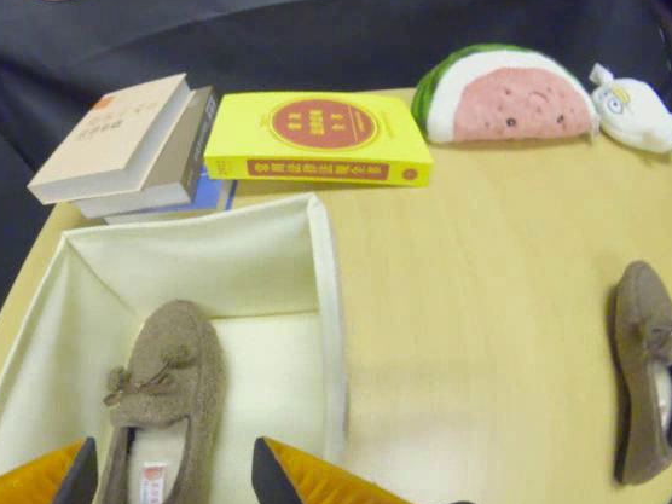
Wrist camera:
How much further away from here is the yellow book @ (318, 140) than the shoe @ (161, 424)?
~218 mm
Point (492, 123) further away than point (121, 297)? (yes/no)
yes
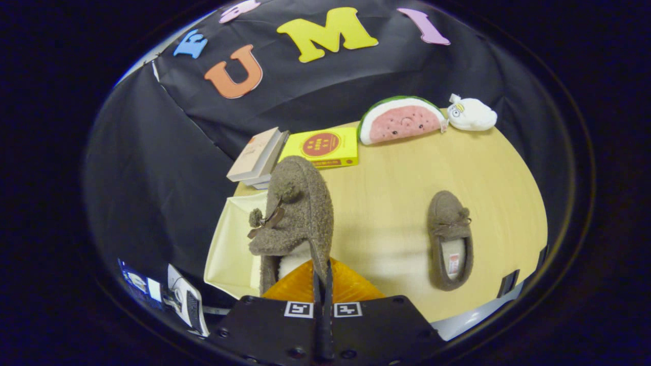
How much further away from here is point (344, 86) than point (367, 182)?
~177 mm
The open box @ (231, 250) further away than point (450, 242)? (yes/no)
yes
